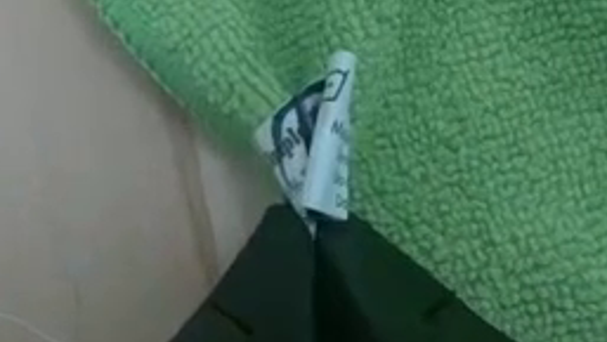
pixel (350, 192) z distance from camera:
0.11 m
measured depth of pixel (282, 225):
0.10 m
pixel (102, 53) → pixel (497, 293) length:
0.07 m
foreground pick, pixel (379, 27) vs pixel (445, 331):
pixel (445, 331)
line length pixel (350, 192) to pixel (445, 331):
0.04 m
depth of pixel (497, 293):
0.11 m
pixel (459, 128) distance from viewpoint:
0.11 m
